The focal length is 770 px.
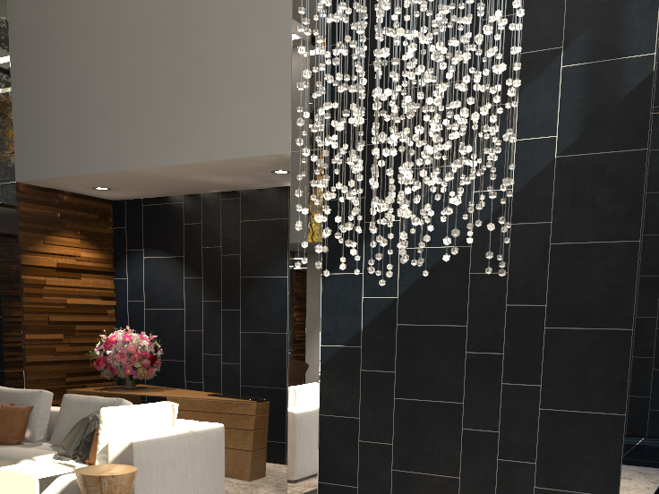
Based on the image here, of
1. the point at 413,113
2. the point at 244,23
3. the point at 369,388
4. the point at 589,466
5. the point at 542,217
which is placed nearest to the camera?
the point at 413,113

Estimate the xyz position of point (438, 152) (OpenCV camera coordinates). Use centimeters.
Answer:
(60, -50, 453)

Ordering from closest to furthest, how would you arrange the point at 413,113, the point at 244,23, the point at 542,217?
the point at 413,113 → the point at 542,217 → the point at 244,23

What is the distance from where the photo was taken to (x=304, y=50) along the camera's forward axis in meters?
4.72

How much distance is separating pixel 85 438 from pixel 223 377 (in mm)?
2761

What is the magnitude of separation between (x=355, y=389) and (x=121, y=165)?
121 inches

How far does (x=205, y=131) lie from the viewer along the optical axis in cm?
690

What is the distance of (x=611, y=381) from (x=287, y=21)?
367 centimetres

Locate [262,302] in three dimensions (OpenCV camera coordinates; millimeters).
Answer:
(-683, 556, 8030)

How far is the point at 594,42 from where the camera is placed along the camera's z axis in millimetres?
5402

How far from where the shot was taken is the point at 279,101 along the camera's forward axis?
6549 mm

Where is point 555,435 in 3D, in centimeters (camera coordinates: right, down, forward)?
(157, 127, 521)

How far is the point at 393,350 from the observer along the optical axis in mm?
5864

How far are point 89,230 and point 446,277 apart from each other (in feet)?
15.3

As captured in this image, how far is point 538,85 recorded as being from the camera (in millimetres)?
5550

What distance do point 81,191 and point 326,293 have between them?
3605mm

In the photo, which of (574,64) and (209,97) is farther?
(209,97)

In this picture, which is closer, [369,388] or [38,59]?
[369,388]

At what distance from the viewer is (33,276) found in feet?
26.5

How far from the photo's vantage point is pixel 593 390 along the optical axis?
16.8ft

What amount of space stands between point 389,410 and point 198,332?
10.5 feet

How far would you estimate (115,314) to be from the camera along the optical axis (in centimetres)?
901

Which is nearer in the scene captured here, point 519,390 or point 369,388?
point 519,390
